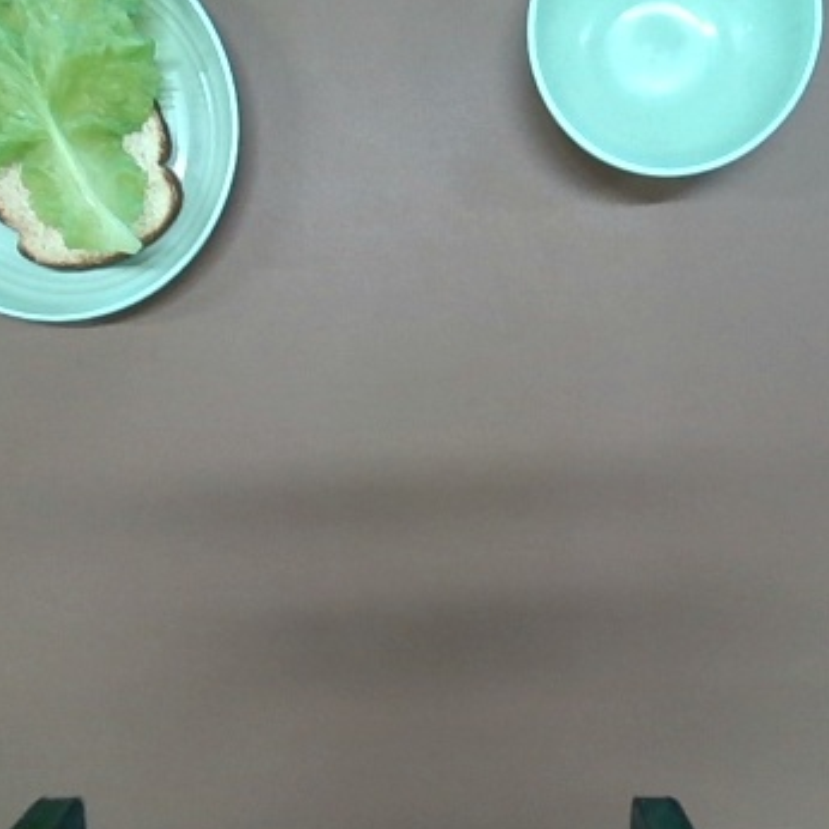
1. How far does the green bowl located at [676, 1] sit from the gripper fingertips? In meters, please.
0.443
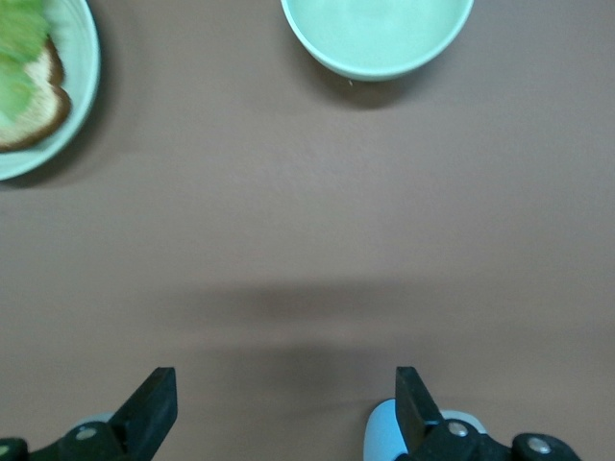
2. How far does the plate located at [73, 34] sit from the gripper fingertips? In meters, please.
0.325
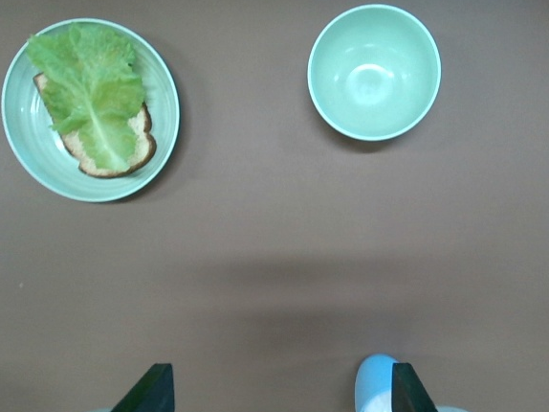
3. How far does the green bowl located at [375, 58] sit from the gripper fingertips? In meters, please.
0.364
